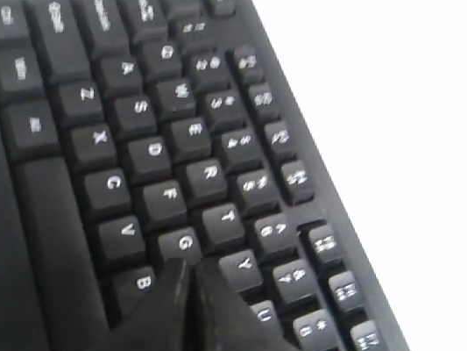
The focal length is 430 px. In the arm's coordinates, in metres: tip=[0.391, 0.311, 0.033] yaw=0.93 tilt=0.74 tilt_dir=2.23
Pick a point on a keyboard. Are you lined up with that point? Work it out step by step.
Keyboard: at (129, 134)
Spot straight below the gripper: (167, 319)
Gap right in the image ≈ -0.016 m
Gap up in the image ≈ 0.069 m
Image right, in the arm's axes = (cos(yaw), sin(yaw)) = (cos(0.93), sin(0.93)) = (0.598, 0.802)
Image up, in the arm's axes = (-sin(yaw), cos(yaw)) = (-0.802, 0.598)
Move = gap right · image right + gap up · image up = -0.016 · (0.598, 0.802) + 0.069 · (-0.802, 0.598) = (-0.065, 0.028) m
Goal = tip + move = (0.391, 0.311) + (-0.065, 0.028) = (0.326, 0.339) m
Distance to move = √((-0.065)² + 0.028²) = 0.071 m
Lined up (within 0.02 m)? 0.071 ≥ 0.02, so no
